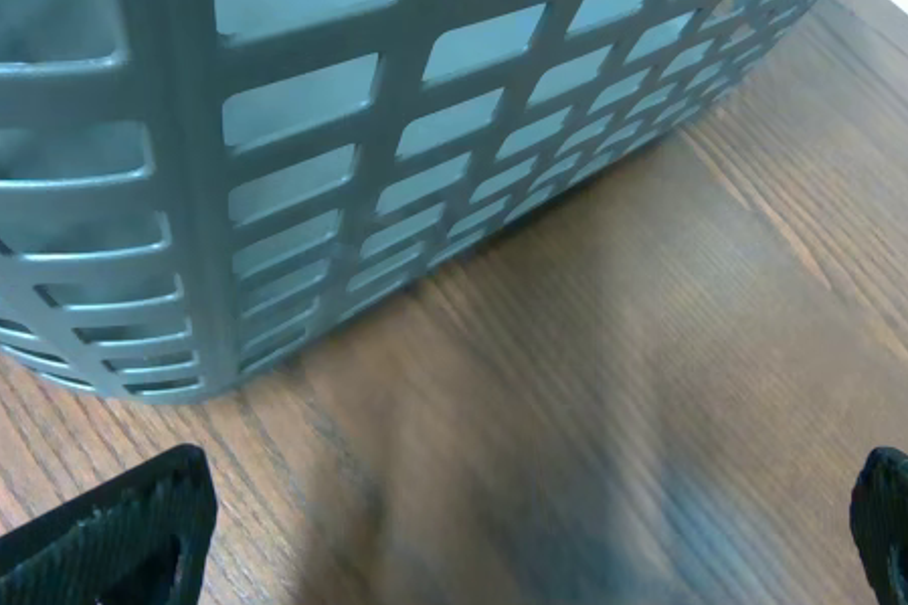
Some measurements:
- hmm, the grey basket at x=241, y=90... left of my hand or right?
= left
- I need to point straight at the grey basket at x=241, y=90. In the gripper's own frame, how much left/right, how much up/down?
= 37 mm left, 54 mm up
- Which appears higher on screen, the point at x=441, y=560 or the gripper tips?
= the gripper tips
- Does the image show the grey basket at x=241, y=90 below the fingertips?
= no
